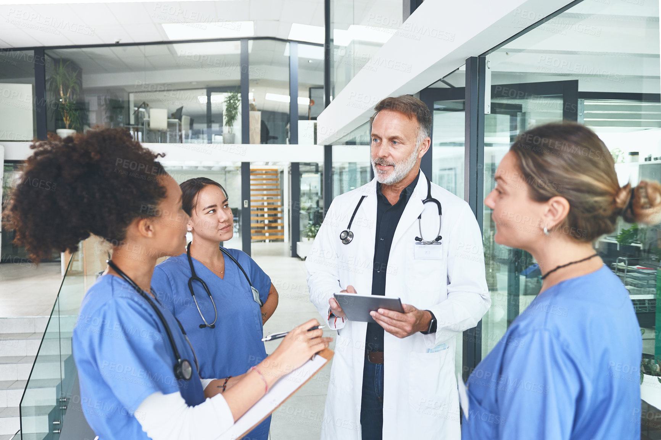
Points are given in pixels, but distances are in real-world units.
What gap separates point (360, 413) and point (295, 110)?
9.85 meters

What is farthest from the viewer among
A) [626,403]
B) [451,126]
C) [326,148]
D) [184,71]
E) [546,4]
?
[184,71]

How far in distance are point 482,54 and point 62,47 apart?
10656 mm

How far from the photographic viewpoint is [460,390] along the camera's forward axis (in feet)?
3.45

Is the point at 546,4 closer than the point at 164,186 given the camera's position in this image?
No

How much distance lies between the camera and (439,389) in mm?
1769

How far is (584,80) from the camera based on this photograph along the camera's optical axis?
177cm

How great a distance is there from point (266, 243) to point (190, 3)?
7.58 meters

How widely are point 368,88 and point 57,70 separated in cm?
920

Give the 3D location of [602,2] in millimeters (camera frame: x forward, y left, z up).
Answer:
(1653, -1032, 826)

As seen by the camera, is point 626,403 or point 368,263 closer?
point 626,403

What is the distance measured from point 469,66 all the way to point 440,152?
0.81 meters

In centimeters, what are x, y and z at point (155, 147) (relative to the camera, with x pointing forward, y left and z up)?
(967, 388, 160)

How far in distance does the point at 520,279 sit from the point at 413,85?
1637 millimetres

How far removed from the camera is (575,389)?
2.73 ft

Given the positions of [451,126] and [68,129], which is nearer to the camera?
[451,126]

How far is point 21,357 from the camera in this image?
231 inches

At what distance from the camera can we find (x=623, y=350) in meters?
0.85

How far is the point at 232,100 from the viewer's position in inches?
419

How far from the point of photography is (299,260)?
1152 cm

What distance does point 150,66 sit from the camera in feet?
34.2

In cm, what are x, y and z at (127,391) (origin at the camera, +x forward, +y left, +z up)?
(91, 43, -36)

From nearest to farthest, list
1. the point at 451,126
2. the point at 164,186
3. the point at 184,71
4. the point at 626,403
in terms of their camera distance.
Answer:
the point at 626,403
the point at 164,186
the point at 451,126
the point at 184,71
